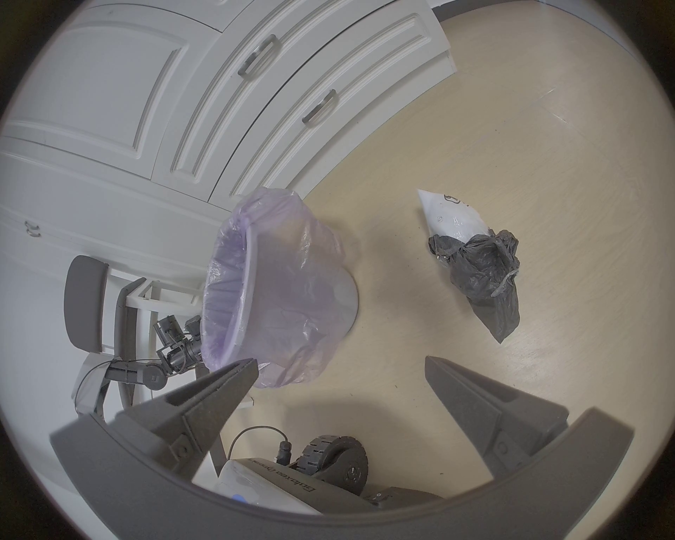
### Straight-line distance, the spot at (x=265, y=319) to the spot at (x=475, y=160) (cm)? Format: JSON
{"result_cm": 43.5}

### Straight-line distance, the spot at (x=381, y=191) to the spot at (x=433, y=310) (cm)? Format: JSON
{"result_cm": 27.4}

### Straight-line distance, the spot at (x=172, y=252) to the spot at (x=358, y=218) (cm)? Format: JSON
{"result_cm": 69.7}

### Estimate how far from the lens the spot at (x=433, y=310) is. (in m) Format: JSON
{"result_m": 0.269}

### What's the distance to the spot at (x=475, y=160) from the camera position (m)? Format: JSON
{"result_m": 0.258}

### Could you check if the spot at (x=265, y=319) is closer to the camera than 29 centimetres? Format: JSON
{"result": true}

